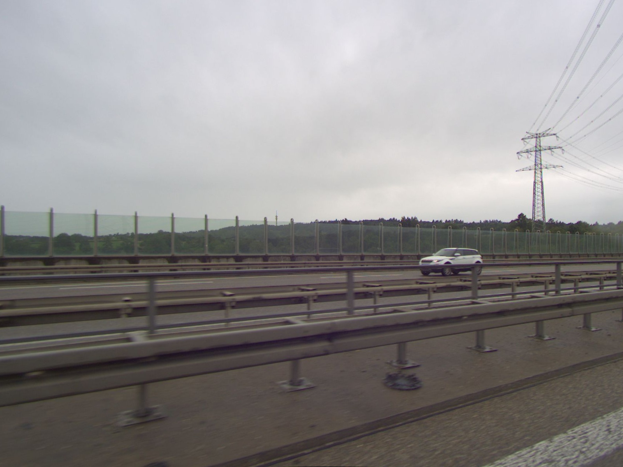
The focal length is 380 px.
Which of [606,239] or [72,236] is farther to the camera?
[606,239]

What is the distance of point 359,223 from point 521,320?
25.4 meters

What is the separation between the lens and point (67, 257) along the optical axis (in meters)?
21.1

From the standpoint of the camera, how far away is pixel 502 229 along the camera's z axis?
38.6 meters

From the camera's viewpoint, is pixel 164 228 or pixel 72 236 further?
pixel 164 228

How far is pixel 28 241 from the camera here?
20.4 m

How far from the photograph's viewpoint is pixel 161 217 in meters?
23.5

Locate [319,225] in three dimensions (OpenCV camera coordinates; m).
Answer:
(0.64, -0.55, 28.48)

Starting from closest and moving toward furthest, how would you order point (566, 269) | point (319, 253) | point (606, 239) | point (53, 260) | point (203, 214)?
point (566, 269)
point (53, 260)
point (203, 214)
point (319, 253)
point (606, 239)

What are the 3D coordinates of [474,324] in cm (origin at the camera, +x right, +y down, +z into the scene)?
(191, 102, 438)

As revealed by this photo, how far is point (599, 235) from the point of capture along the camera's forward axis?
157 feet

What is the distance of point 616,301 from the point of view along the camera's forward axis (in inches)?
235

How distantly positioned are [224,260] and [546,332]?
21.3 meters

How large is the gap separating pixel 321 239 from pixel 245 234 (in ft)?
18.9

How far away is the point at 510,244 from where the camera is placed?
39.5 metres

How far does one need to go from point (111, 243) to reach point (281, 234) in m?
10.4

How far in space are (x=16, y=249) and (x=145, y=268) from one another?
6012 mm

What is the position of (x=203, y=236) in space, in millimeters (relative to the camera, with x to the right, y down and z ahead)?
(-6790, 189, 24481)

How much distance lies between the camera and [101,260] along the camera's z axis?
21793 millimetres

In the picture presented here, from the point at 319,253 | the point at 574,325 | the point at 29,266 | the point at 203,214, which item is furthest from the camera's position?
the point at 319,253

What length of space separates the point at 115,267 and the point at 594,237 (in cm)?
5360

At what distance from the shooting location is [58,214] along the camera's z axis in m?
21.1

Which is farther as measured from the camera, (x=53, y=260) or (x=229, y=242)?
(x=229, y=242)
